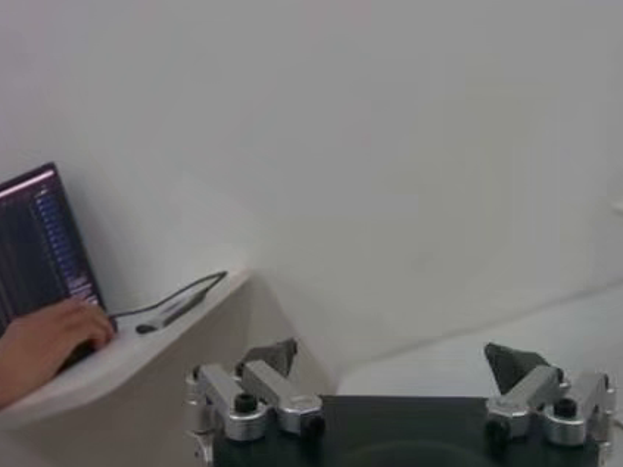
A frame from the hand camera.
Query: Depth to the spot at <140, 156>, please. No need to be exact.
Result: 753 mm
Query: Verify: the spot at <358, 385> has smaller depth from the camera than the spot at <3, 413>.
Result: no
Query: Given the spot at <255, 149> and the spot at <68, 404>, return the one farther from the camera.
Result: the spot at <255, 149>
